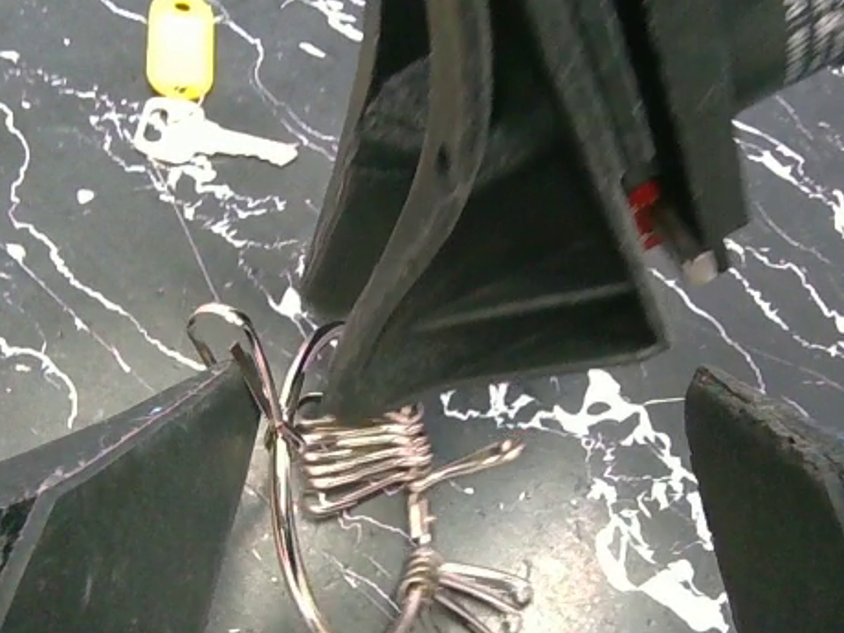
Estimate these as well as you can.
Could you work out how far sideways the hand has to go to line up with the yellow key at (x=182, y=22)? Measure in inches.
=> Left by 4.2 in
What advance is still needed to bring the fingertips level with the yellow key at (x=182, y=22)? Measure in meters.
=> 0.161 m
